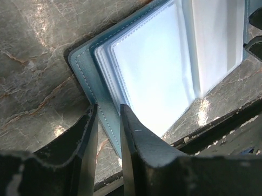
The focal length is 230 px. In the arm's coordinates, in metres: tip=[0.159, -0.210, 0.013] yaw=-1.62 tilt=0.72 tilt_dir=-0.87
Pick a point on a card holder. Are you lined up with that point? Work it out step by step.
Card holder: at (106, 92)
Going straight down, the gripper lands at: (105, 108)
Gap right in the picture ≈ 0.000 m
Gap up in the picture ≈ 0.011 m
Picture right, in the arm's axes = (cos(yaw), sin(yaw)) = (cos(-1.62), sin(-1.62)) = (-0.049, -0.999)
Picture up, in the arm's axes = (-sin(yaw), cos(yaw)) = (0.999, -0.049)
Move = gap right × picture right + gap up × picture up = 0.000 × (-0.049, -0.999) + 0.011 × (0.999, -0.049) = (0.011, -0.001) m
Goal = tip + move = (0.159, -0.210) + (0.011, -0.001) = (0.170, -0.211) m
Length of the move = √(0.011² + (-0.001)²) = 0.011 m
Lined up (within 0.02 m)? 0.011 < 0.02, so yes
